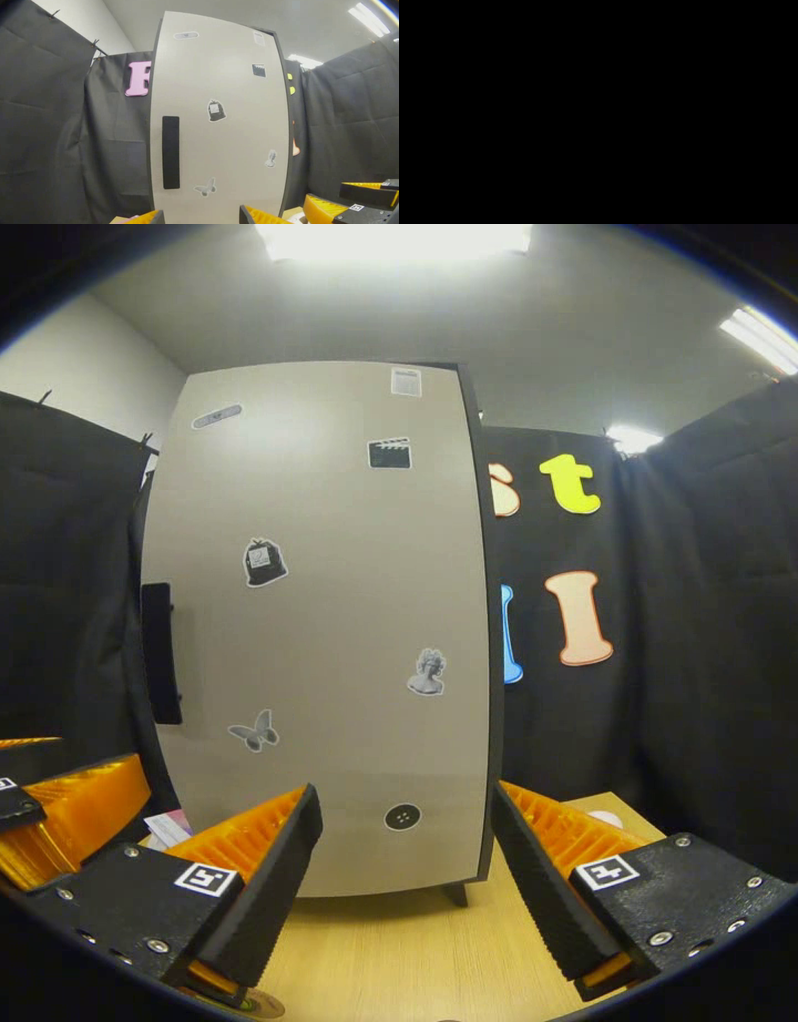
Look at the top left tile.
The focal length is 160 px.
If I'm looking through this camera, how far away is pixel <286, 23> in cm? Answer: About 183.1 centimetres.
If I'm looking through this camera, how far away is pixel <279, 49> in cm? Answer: About 47.6 centimetres.
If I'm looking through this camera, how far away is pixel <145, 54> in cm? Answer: About 124.5 centimetres.
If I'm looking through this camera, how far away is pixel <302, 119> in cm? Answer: About 106.3 centimetres.
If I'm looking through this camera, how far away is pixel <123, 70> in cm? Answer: About 116.8 centimetres.
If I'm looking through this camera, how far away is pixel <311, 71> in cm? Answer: About 119.3 centimetres.
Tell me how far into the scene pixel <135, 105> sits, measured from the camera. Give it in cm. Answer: About 108.6 centimetres.
